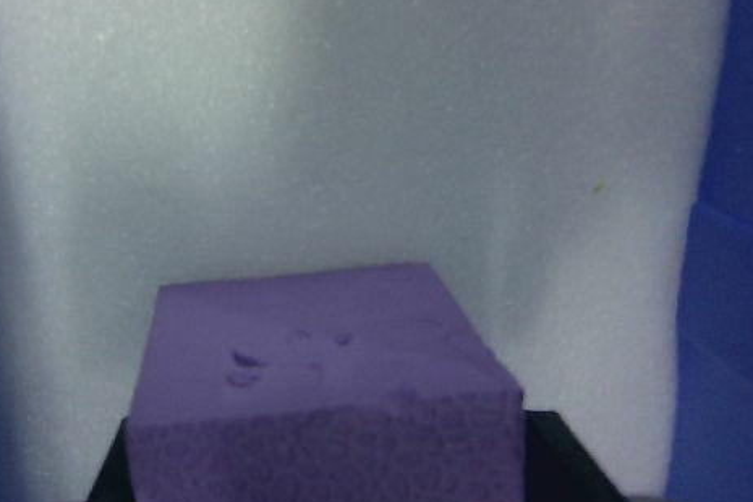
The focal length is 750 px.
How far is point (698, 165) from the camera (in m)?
0.173
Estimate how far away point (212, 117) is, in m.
0.164
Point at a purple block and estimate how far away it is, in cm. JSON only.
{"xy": [324, 410], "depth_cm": 12.0}
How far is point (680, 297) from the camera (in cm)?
18.1
